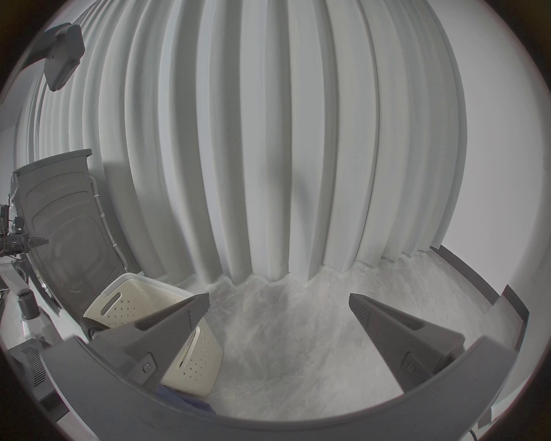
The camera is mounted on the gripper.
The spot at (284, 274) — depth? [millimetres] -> It's roughly 853 millimetres from the lens.
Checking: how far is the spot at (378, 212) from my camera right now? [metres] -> It's about 0.732 metres away.
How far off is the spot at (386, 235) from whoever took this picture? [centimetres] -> It's roughly 74.8 centimetres from the lens.
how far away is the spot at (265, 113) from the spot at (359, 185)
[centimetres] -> 51.0 centimetres or so.
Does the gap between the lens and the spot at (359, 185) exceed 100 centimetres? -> No
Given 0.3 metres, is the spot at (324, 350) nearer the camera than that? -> No
